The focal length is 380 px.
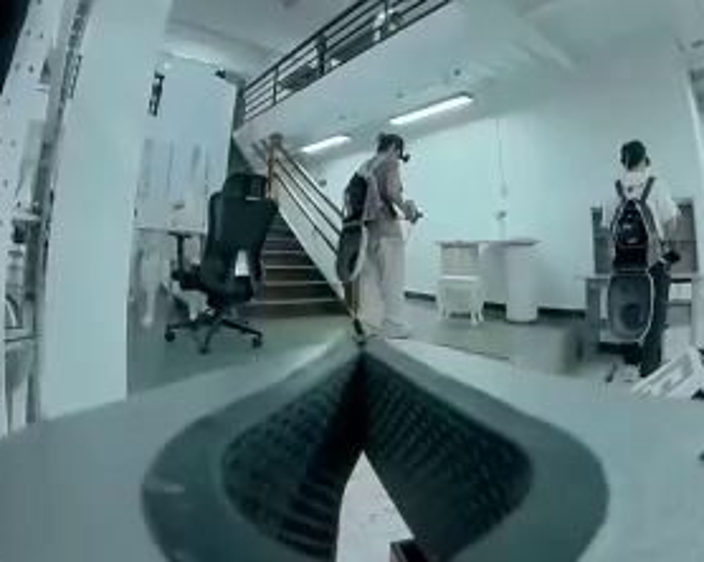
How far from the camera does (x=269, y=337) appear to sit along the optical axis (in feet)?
9.020

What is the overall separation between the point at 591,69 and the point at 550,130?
2.349 feet

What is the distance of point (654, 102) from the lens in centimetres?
254.3

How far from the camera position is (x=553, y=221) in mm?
3381

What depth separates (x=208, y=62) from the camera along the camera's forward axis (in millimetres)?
5546

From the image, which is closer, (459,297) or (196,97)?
(196,97)

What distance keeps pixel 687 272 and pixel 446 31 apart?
2.859 metres

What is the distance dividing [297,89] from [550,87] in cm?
308.7

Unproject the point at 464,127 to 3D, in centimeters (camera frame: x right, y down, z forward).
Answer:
(130.0, -168.0, 397.2)

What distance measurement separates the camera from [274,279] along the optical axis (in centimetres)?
364.5

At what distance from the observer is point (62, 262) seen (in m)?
0.868

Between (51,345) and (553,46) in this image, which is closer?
(51,345)

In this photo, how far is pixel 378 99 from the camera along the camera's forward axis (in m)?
4.221

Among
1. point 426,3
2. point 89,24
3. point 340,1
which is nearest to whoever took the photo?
point 89,24

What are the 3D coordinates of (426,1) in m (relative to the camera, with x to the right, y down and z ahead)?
(0.745, -2.614, 2.933)

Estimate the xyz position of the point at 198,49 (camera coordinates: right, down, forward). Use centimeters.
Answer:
(-269.6, -381.9, 541.1)

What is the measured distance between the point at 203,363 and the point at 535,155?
337.5 centimetres

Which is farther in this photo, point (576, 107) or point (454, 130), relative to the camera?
point (454, 130)

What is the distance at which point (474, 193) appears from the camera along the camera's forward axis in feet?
13.018

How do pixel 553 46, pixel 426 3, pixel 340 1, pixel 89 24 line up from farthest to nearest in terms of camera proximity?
pixel 340 1
pixel 426 3
pixel 553 46
pixel 89 24

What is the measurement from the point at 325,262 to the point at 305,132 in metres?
1.907

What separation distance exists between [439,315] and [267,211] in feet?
7.467

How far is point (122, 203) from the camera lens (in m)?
0.983
